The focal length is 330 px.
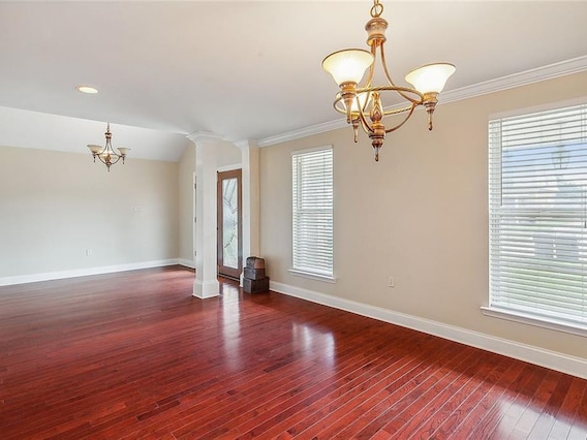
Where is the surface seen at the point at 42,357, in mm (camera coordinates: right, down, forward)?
(-2315, 1274, 3021)

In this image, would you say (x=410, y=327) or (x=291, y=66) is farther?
(x=410, y=327)

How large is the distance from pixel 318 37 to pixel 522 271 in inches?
104

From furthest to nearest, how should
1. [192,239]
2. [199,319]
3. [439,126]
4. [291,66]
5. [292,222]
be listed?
1. [192,239]
2. [292,222]
3. [199,319]
4. [439,126]
5. [291,66]

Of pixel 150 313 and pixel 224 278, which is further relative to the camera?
pixel 224 278

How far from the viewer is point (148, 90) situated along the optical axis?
125 inches

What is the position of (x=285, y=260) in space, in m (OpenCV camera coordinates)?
(-0.13, 0.66, 5.30)

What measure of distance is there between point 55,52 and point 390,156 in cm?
326

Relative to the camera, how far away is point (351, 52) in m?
1.48

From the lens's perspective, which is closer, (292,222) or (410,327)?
(410,327)

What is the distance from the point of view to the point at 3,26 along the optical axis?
2.07m

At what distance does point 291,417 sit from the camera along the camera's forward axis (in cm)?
212

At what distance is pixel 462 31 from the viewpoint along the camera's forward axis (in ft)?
7.15

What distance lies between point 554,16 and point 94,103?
4.09 metres

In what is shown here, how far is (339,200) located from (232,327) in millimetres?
2122

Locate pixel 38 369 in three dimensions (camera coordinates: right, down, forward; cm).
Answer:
(-218, 128, 280)

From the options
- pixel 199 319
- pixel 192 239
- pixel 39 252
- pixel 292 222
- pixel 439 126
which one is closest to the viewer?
pixel 439 126

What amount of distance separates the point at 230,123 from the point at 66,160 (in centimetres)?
424

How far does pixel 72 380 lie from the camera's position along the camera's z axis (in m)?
2.61

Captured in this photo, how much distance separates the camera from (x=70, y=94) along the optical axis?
3288mm

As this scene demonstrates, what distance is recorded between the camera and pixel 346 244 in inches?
172

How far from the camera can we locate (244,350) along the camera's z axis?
10.3 ft

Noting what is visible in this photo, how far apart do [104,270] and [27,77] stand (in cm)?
511
